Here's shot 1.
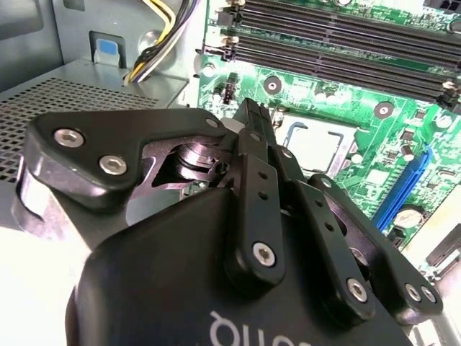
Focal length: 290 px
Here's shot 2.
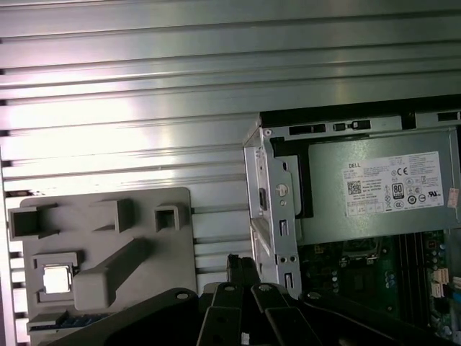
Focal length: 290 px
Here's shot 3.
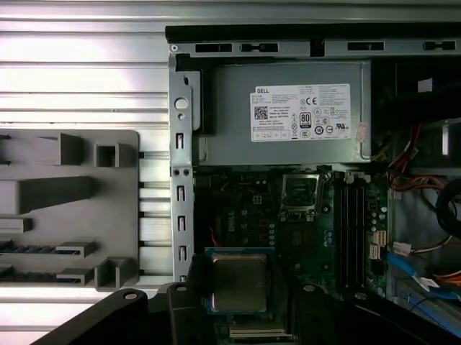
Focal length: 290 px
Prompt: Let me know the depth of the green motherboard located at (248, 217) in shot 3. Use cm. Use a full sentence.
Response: Seen from the camera, the green motherboard located at (248, 217) in shot 3 lies at a depth of 36.6 centimeters.

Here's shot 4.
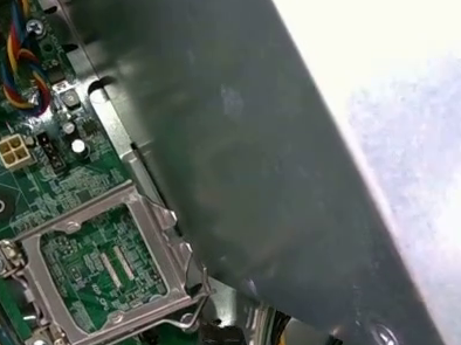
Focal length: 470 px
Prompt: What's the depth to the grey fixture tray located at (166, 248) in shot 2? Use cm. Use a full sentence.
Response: The distance between the lens and the grey fixture tray located at (166, 248) in shot 2 is 36.8 centimeters.

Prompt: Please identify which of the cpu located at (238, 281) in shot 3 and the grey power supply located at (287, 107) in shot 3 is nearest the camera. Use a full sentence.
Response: For the cpu located at (238, 281) in shot 3 versus the grey power supply located at (287, 107) in shot 3, closer to the camera is the cpu.

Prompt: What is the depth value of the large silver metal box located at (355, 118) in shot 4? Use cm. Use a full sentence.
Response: The camera sees the large silver metal box located at (355, 118) in shot 4 at a depth of 5.3 centimeters.

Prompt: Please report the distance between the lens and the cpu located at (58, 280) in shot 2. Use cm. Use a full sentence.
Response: The cpu located at (58, 280) in shot 2 has a depth from the camera of 35.1 centimeters.

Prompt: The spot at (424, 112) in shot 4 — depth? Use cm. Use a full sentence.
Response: The picture puts the spot at (424, 112) in shot 4 at a depth of 5.6 centimeters.

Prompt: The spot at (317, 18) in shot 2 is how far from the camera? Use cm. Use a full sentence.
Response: Relative to the camera, the spot at (317, 18) in shot 2 sits at a depth of 37.1 centimeters.

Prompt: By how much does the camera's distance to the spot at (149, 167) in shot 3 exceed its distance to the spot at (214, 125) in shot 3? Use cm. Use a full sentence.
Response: The depth gap between the spot at (214, 125) in shot 3 and the farther spot at (149, 167) in shot 3 is 15.9 centimeters.

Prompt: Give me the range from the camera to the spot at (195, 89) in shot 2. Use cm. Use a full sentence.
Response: The spot at (195, 89) in shot 2 lies at roughly 37.1 centimeters from the camera.

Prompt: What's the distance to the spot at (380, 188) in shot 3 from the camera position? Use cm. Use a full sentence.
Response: The depth at the spot at (380, 188) in shot 3 is 36.5 centimeters.

